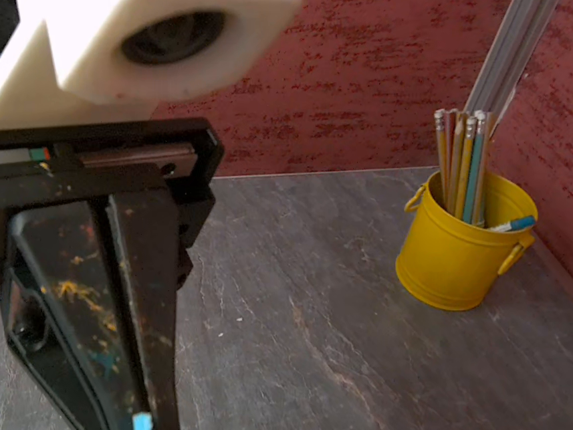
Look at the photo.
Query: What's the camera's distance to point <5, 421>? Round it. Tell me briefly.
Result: The distance from the camera to point <5, 421> is 38 centimetres.
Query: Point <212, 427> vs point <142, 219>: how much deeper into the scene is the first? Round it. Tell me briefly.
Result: Subtracting the depth of point <142, 219> from that of point <212, 427> gives 31 centimetres.
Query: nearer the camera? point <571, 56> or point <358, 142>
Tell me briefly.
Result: Of point <571, 56> and point <358, 142>, nearest the camera position is point <571, 56>.
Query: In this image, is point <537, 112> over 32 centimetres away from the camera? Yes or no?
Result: Yes
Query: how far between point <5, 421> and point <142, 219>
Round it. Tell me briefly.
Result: A straight line from point <5, 421> to point <142, 219> would be 40 centimetres long.
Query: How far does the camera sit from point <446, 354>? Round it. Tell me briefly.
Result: Seen from the camera, point <446, 354> lies at a depth of 53 centimetres.
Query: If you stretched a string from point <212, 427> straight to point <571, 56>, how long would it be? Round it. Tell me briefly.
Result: Measured in 3D, the distance from point <212, 427> to point <571, 56> is 57 centimetres.
